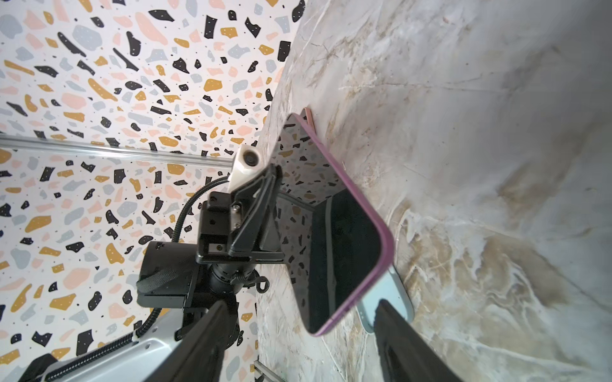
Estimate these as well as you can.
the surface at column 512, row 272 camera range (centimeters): 14
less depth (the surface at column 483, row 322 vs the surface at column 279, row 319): surface at column 483, row 322
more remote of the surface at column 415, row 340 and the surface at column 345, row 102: surface at column 345, row 102
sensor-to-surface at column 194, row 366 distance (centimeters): 7
